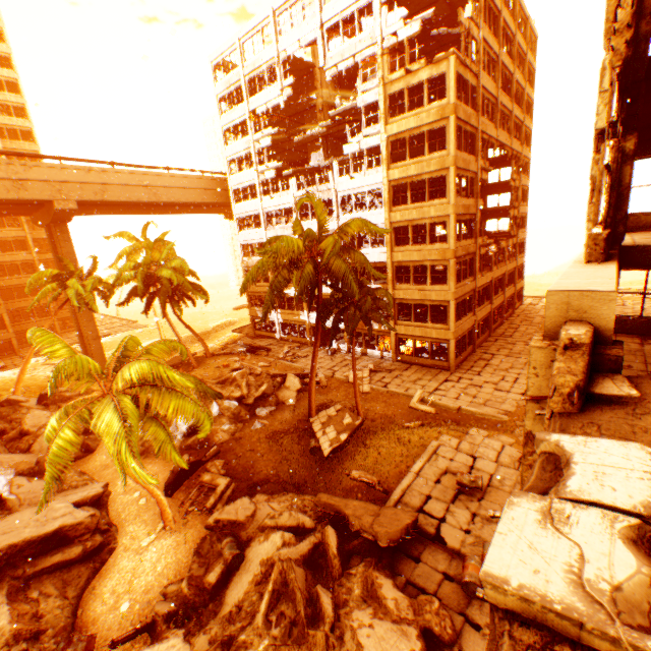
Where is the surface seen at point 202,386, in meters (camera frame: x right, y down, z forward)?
(-4.58, 2.26, 12.17)

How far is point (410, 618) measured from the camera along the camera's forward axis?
8297mm

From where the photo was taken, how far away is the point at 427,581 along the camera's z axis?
968cm

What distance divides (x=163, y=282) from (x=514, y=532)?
3336 centimetres

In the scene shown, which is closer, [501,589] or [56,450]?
[501,589]

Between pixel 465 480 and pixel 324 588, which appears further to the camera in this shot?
pixel 465 480

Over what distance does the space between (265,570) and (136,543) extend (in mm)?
6304

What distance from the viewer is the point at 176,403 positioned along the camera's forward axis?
9.62 m

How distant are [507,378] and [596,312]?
23.7 meters

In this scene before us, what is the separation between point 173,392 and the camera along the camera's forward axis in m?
10.7

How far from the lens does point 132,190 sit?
3212 centimetres

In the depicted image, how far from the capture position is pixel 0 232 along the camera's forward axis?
41188 mm

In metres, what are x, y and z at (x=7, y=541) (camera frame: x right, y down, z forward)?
(-10.14, 6.89, 10.38)

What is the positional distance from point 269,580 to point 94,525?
732cm

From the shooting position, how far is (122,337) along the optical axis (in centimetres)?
4591

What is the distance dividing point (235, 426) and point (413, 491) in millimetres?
11189

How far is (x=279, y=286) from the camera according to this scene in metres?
15.8

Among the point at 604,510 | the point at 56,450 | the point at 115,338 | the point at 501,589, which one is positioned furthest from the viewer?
the point at 115,338

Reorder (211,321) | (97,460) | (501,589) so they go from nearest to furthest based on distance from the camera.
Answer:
(501,589), (97,460), (211,321)

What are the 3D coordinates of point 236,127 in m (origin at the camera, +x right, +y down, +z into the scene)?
(-9.99, -22.20, 36.53)

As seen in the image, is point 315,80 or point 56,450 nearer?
point 56,450

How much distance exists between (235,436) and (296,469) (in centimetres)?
460

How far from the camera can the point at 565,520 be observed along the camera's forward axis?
1.31 metres
